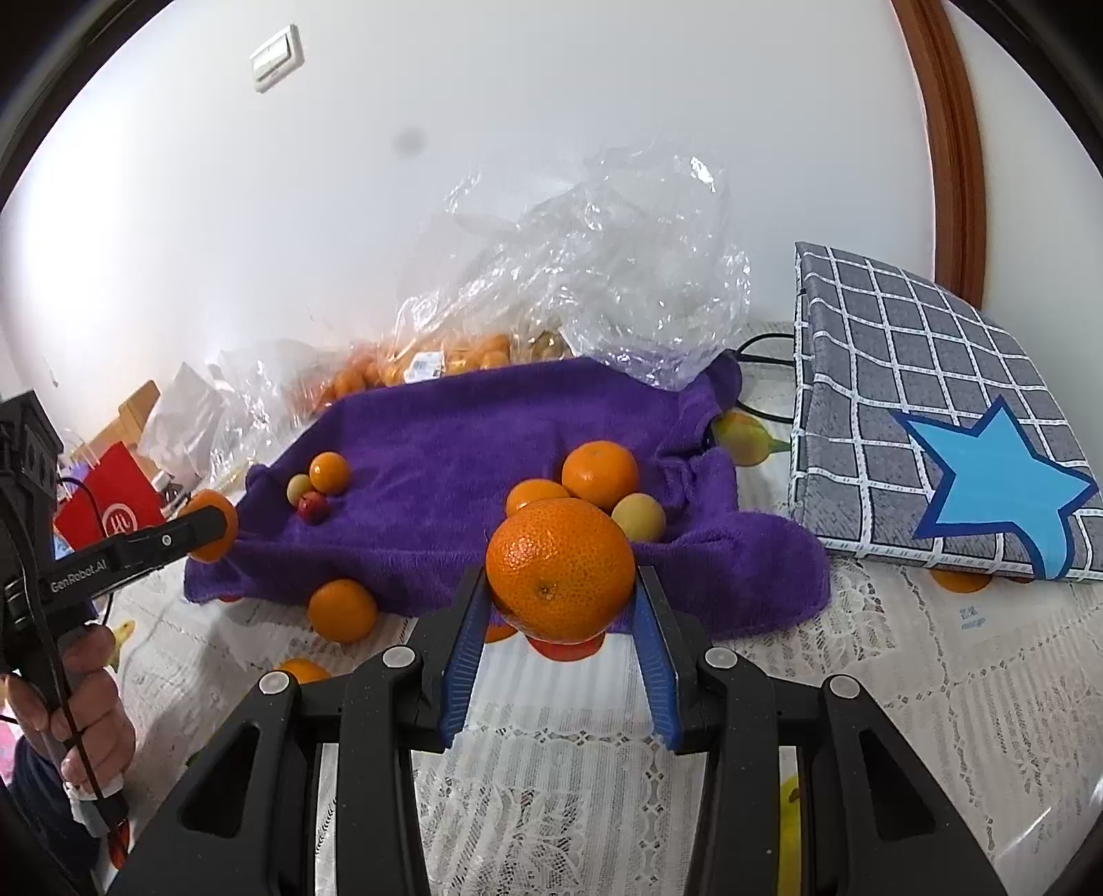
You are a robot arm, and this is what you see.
Is the orange @ (560, 564) too wide for gripper fingers that max out at 28 millimetres? Return JSON.
Answer: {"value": true}
Toward which side of the frame must the small green-yellow fruit @ (638, 515) be moved to get to the purple towel @ (438, 452)? Say left or right. Return JSON.
Answer: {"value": "left"}
Depth from the camera, the orange @ (560, 564) as reference: is the purple towel @ (438, 452) closer or farther? Return JSON.
Answer: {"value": "farther"}
Look at the small green-yellow fruit @ (638, 515). Is the purple towel @ (438, 452) closer to the camera than that, or farther? Return JSON.
Answer: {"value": "farther"}
